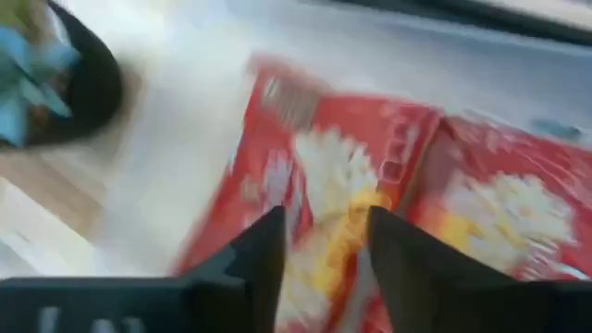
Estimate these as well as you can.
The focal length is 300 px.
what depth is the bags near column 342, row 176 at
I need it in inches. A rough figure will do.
Estimated at 6 in.
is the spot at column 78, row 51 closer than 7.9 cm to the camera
no
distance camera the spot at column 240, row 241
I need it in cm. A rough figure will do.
8 cm, roughly.
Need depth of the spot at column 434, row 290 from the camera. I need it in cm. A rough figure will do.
Approximately 6 cm.
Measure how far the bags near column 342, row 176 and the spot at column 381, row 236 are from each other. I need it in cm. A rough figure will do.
Around 8 cm, point to point.
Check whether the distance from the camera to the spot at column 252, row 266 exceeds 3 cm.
yes
